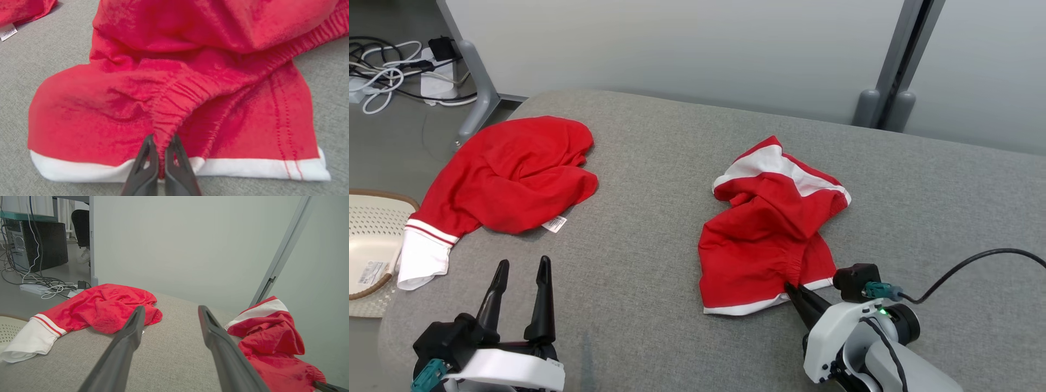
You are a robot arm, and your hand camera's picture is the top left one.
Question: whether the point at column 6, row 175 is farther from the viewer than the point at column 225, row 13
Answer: Yes

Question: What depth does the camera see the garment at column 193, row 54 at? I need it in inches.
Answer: Around 5.8 inches

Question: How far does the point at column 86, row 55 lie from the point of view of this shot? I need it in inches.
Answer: Around 9.0 inches

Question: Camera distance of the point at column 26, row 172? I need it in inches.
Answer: Around 6.0 inches

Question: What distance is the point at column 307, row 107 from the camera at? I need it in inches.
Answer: Around 5.2 inches

